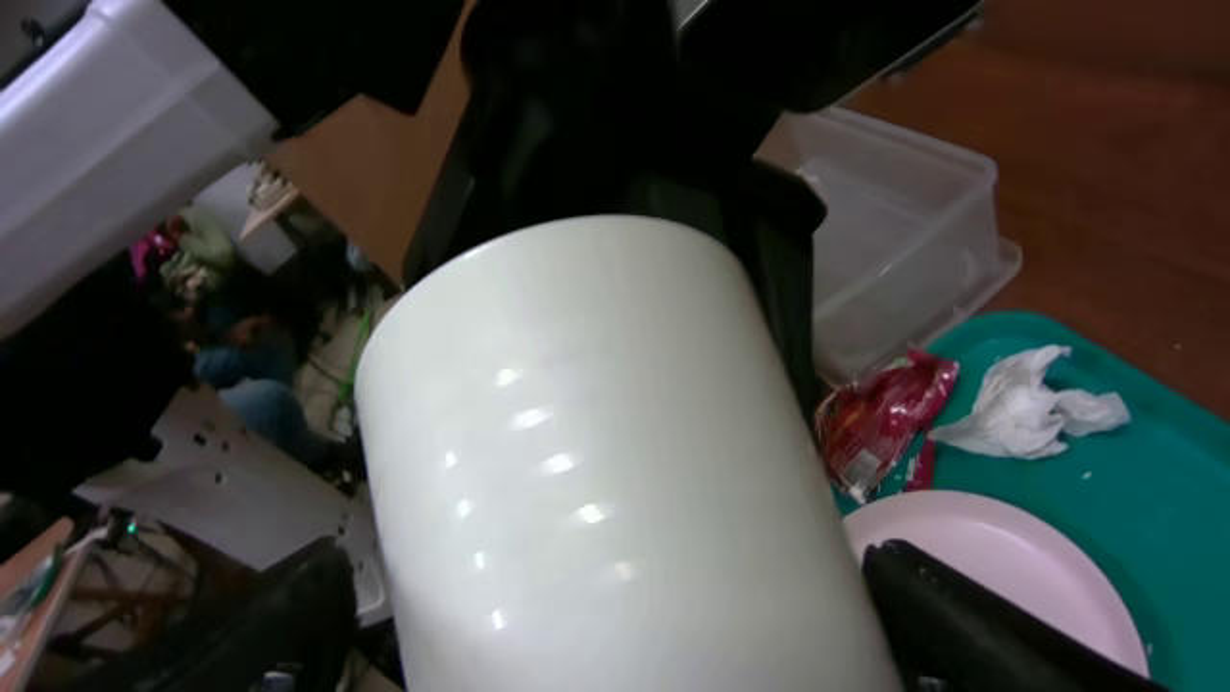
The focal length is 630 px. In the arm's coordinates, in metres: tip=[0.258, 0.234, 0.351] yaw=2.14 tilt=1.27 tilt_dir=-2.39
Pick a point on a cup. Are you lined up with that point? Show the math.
Cup: at (598, 443)
Going straight down, the gripper lands at: (608, 572)
Gap right in the picture: about 0.017 m
Gap up in the picture: about 0.000 m
Picture right, in the arm's axes = (cos(yaw), sin(yaw)) = (cos(2.14), sin(2.14)) = (-0.539, 0.842)
Picture up, in the arm's axes = (-sin(yaw), cos(yaw)) = (-0.842, -0.539)
Move = gap right * picture right + gap up * picture up = 0.017 * (-0.539, 0.842) + 0.000 * (-0.842, -0.539) = (-0.009, 0.014) m
New position = tip + move = (0.258, 0.234) + (-0.009, 0.014) = (0.249, 0.248) m
Distance to move = sqrt((-0.009)^2 + 0.014^2) = 0.017 m
Lined up (within 0.02 m)? 0.017 < 0.02, so yes
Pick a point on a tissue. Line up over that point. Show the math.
Tissue: at (1040, 393)
Going straight down, the gripper lands at: (608, 572)
Gap right in the picture: about 0.131 m
Gap up in the picture: about 0.224 m
Picture right, in the arm's axes = (cos(yaw), sin(yaw)) = (cos(2.14), sin(2.14)) = (-0.539, 0.842)
Picture up, in the arm's axes = (-sin(yaw), cos(yaw)) = (-0.842, -0.539)
Move = gap right * picture right + gap up * picture up = 0.131 * (-0.539, 0.842) + 0.224 * (-0.842, -0.539) = (-0.259, -0.010) m
New position = tip + move = (0.258, 0.234) + (-0.259, -0.010) = (-0.001, 0.224) m
Distance to move = sqrt((-0.259)^2 + (-0.010)^2) = 0.259 m
Lined up to begin with (within 0.02 m)? 0.259 >= 0.02, so no
